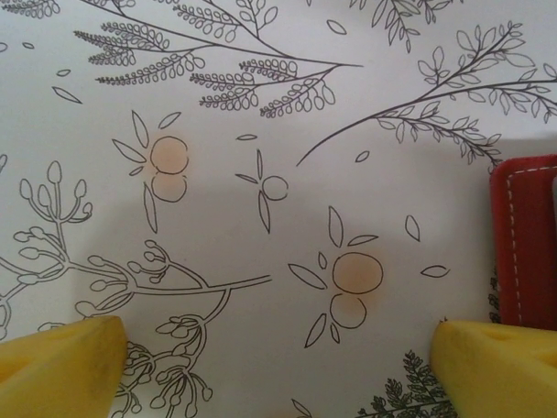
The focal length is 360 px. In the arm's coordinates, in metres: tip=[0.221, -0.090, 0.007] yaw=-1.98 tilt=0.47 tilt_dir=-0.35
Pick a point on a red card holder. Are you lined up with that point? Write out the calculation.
Red card holder: pixel (522, 200)
Spot straight below the gripper: (303, 329)
Gap right in the image ≈ 0.051 m
Gap up in the image ≈ 0.033 m
Image right, in the arm's axes = (cos(yaw), sin(yaw)) = (cos(-1.98), sin(-1.98)) = (-0.398, -0.917)
Image up, in the arm's axes = (-sin(yaw), cos(yaw)) = (0.917, -0.398)
Move = gap right × image right + gap up × image up = 0.051 × (-0.398, -0.917) + 0.033 × (0.917, -0.398) = (0.010, -0.060) m
New position = tip + move = (0.221, -0.090) + (0.010, -0.060) = (0.231, -0.150) m
Length of the move = √(0.010² + (-0.060)²) = 0.061 m
Lined up (within 0.02 m)? 0.061 ≥ 0.02, so no
